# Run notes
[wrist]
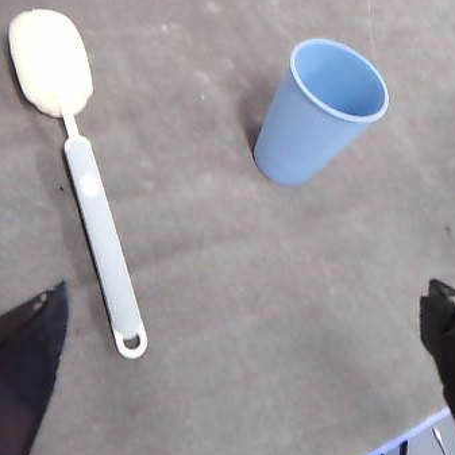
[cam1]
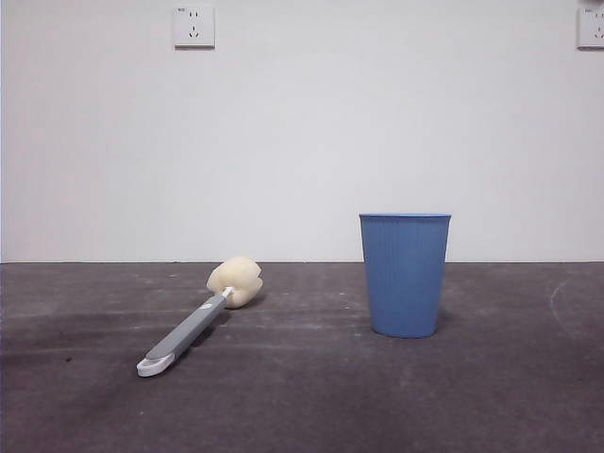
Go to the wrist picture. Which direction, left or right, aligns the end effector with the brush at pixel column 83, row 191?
left
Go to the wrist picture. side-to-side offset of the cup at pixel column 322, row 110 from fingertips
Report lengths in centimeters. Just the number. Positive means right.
5.3
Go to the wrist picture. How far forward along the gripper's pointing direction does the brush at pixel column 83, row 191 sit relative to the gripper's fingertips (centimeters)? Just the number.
28.5
